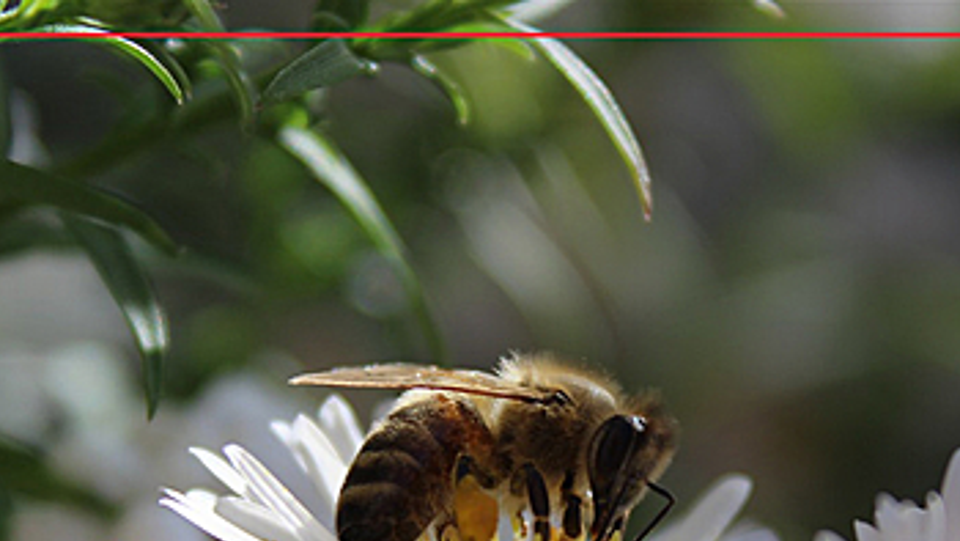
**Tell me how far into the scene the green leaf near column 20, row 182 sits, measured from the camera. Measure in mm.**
I'd estimate 94 mm.

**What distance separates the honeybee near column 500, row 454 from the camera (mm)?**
Depth: 107 mm.

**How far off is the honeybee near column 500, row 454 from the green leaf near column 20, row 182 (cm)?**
It's about 2.5 cm.

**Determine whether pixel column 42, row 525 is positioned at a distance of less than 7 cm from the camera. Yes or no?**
No

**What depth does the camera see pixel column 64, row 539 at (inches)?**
About 5.1 in.

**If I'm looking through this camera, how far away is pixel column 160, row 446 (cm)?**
Close to 13.2 cm.

